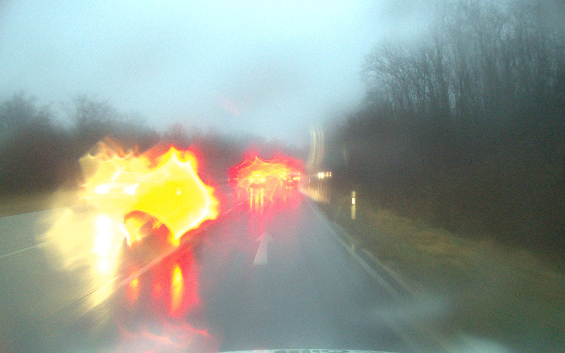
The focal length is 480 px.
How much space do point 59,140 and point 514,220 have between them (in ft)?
129

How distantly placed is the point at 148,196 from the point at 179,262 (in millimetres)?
1673

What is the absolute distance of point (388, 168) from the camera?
110 ft

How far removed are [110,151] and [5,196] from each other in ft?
69.1

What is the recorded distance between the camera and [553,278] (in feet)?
21.3

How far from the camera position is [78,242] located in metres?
11.1

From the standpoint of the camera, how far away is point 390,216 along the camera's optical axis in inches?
667

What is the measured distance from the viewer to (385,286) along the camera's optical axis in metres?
6.85

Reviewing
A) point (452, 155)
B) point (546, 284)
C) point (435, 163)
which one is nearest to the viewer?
point (546, 284)

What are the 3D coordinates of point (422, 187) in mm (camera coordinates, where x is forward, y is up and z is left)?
(23389, -631, -6643)

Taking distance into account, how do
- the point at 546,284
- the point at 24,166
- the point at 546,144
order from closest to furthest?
the point at 546,284 → the point at 546,144 → the point at 24,166

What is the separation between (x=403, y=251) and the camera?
953 centimetres

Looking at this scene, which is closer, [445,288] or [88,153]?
[445,288]

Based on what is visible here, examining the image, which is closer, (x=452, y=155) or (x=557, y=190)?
(x=557, y=190)

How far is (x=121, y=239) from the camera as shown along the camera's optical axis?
11066 millimetres

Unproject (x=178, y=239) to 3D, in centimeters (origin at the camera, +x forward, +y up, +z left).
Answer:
(1107, -147, 254)

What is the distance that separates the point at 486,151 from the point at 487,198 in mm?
1540

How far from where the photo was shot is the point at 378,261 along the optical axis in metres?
8.94

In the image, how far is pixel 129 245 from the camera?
36.2 feet

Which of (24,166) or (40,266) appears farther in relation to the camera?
(24,166)

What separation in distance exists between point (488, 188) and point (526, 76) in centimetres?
1975

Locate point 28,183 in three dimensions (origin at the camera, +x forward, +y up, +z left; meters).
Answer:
(27.86, -0.55, 15.16)

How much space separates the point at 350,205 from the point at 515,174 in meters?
5.20
